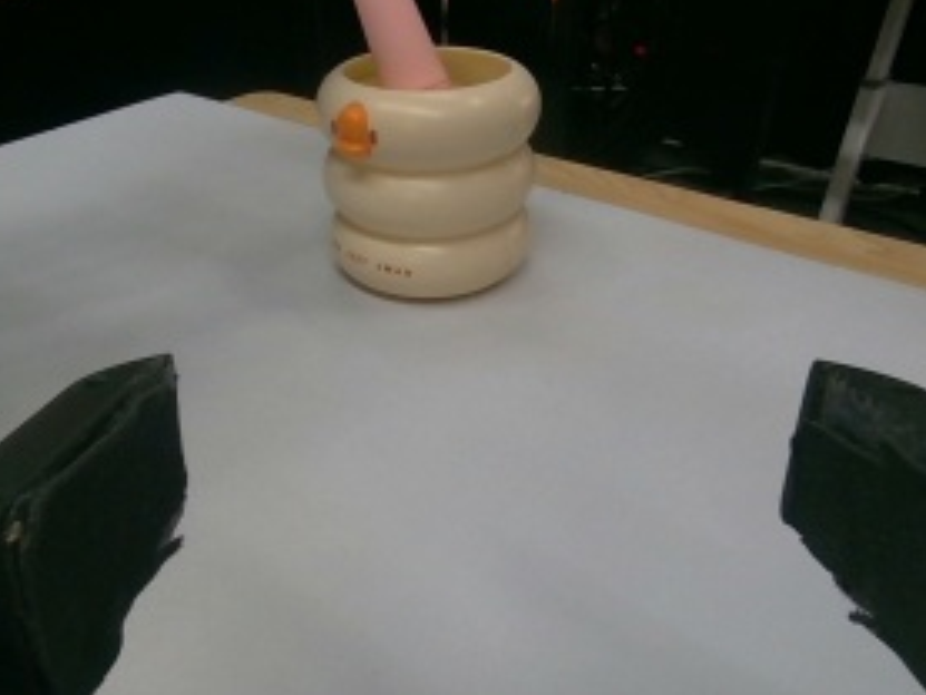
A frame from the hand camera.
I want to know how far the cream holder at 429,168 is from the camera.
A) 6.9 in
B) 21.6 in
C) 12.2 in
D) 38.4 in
C
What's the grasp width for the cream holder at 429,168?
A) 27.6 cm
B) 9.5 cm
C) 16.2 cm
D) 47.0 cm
B
